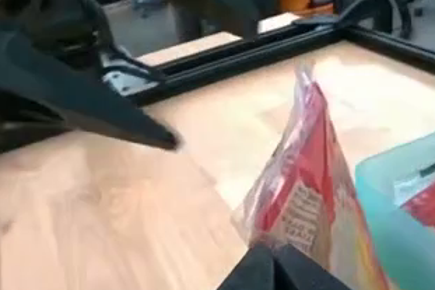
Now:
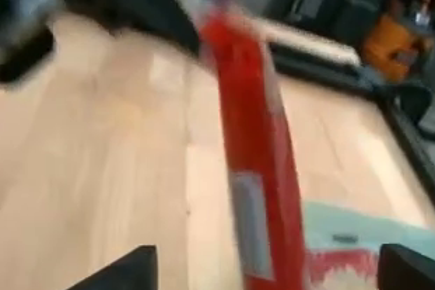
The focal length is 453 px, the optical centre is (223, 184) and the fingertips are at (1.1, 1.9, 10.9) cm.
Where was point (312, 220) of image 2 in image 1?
[388, 173]
